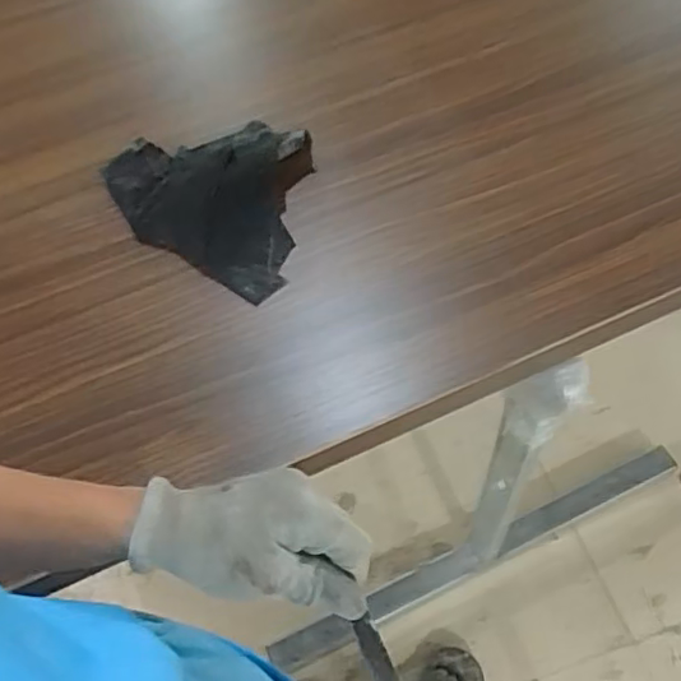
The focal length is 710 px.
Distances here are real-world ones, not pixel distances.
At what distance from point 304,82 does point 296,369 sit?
1.138 feet

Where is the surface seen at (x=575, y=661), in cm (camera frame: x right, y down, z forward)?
(40.4, 55.1, 122.0)

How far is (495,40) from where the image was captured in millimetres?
764

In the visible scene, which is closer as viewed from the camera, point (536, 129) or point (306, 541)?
point (306, 541)

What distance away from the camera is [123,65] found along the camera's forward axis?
805mm

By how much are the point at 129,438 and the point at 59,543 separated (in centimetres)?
17.8

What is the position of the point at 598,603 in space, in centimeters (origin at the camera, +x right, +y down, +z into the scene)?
(45.8, 46.7, 126.0)

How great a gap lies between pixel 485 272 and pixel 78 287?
1.169 ft

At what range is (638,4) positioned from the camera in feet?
2.554

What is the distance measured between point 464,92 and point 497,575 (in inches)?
35.80

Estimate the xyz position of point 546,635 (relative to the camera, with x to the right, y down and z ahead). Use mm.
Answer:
(361, 518, 1246)

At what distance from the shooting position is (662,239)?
2.000ft

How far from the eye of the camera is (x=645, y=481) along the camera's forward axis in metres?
1.343

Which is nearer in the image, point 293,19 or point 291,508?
point 291,508

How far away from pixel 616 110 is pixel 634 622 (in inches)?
36.79

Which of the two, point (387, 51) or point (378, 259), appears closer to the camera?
point (378, 259)

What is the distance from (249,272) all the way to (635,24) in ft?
1.647

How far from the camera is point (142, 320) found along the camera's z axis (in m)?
0.607

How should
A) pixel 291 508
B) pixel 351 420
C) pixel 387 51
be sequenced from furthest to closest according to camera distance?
1. pixel 387 51
2. pixel 351 420
3. pixel 291 508

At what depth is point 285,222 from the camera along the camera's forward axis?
0.642 m

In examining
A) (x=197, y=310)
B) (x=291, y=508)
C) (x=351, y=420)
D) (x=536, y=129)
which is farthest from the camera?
(x=536, y=129)

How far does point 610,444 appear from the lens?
4.580 ft

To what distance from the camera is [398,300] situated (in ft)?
1.960
